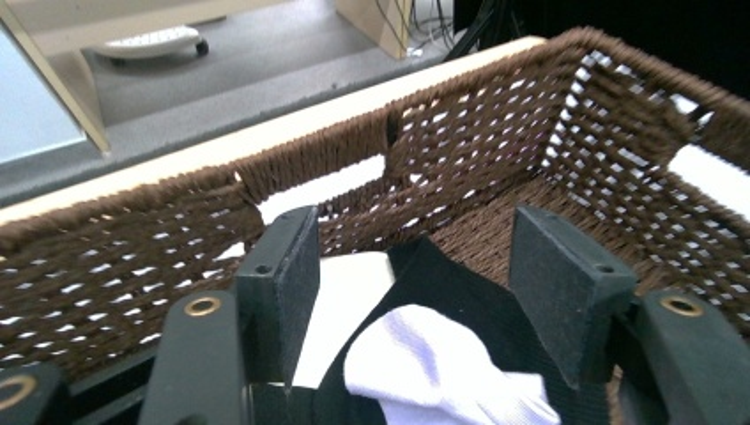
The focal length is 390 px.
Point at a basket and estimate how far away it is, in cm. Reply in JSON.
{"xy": [552, 131], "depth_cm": 29.1}
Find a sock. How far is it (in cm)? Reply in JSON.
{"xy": [418, 363], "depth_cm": 18.0}
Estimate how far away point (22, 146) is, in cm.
113.7
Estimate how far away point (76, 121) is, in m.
1.165
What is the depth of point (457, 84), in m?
0.217
